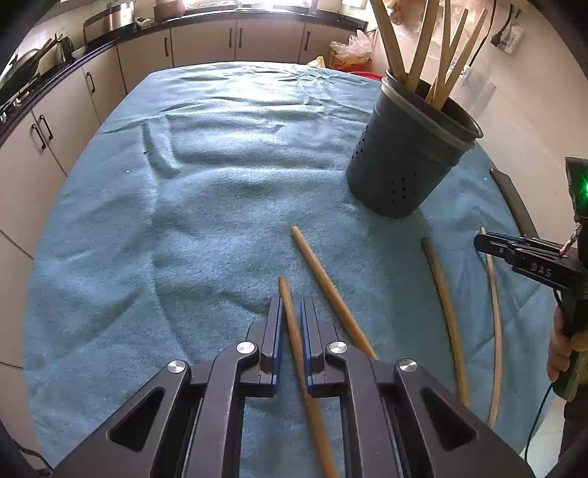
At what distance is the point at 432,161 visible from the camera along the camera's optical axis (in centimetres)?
11.9

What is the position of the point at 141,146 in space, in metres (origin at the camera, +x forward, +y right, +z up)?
(0.176, -0.154, 0.100)

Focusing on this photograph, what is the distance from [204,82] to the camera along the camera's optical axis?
0.845 ft

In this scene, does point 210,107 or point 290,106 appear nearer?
point 210,107

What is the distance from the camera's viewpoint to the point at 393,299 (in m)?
0.144

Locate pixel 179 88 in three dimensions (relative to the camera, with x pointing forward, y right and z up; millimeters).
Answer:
(244, -167, 232)

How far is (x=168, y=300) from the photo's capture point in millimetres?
118

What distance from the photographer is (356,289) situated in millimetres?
143

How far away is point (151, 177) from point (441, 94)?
248 mm

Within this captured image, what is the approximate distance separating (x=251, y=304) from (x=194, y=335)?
0.039 meters

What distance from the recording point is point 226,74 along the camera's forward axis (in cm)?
27.9

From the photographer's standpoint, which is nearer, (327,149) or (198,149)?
(198,149)

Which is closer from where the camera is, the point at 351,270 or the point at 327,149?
the point at 351,270

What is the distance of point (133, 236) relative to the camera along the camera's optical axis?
0.435 feet

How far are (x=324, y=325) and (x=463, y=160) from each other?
1.199ft

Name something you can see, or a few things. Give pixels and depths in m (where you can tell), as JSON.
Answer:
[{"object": "curved stick", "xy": [449, 313], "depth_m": 0.139}, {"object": "thin pale stick", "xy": [496, 331]}]

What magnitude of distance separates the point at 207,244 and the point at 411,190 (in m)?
0.148

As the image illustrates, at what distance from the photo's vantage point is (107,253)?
12.2cm
